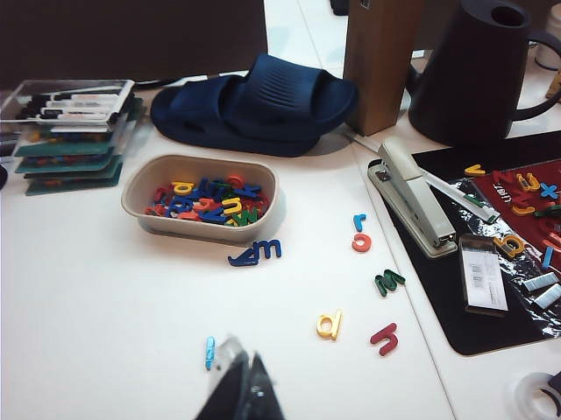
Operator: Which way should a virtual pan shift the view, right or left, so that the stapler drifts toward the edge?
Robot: left
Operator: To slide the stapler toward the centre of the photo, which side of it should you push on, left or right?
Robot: right
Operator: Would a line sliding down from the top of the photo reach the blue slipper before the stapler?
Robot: yes
